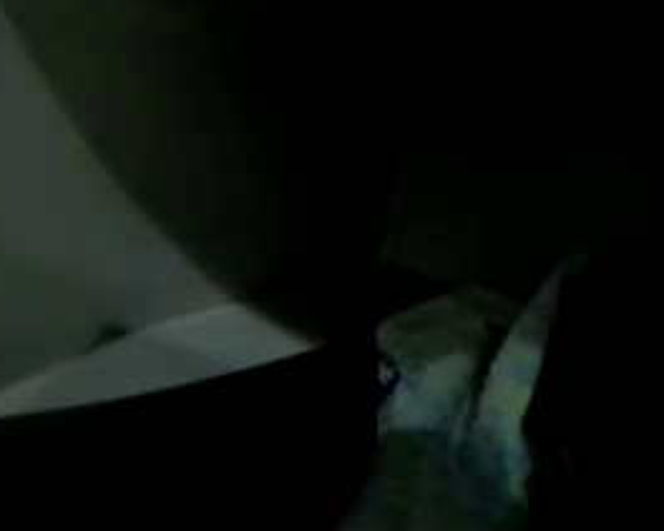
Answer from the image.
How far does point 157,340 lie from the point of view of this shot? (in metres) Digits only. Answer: 0.220
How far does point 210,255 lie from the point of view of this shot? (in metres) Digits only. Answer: 0.239
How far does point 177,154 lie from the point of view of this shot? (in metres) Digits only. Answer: 0.195
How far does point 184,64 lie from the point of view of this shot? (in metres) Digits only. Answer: 0.174
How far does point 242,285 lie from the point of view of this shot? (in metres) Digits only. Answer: 0.272
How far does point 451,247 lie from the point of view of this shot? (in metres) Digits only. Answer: 0.350
